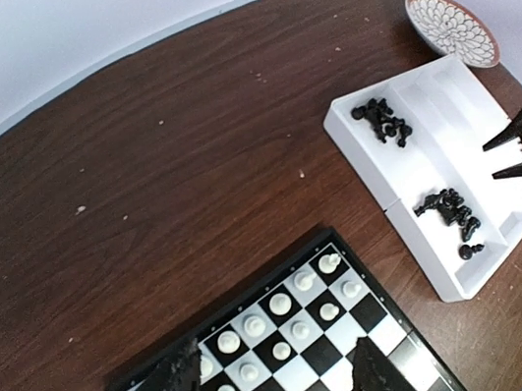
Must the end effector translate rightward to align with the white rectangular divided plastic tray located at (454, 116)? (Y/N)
Y
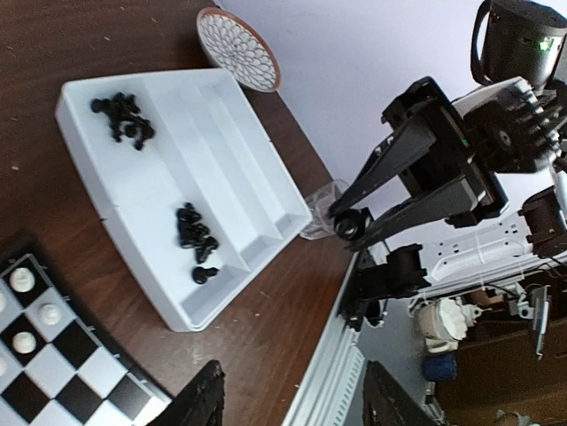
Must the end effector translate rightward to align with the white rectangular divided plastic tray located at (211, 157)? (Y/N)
N
